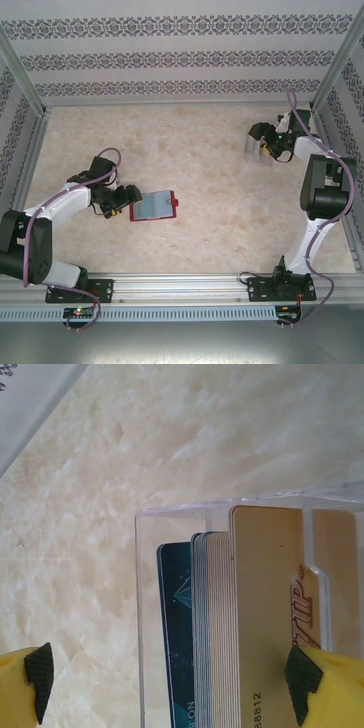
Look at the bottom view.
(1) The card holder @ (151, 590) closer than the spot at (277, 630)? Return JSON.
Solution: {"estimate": false}
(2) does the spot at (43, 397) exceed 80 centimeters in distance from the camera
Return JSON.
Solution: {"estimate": false}
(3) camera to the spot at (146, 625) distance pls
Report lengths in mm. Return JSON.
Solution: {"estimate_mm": 216}
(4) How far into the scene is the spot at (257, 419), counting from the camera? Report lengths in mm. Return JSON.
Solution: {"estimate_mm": 160}
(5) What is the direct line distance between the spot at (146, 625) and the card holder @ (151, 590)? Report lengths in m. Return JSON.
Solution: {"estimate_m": 0.027}
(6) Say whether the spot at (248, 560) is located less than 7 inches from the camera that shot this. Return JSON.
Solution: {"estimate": true}
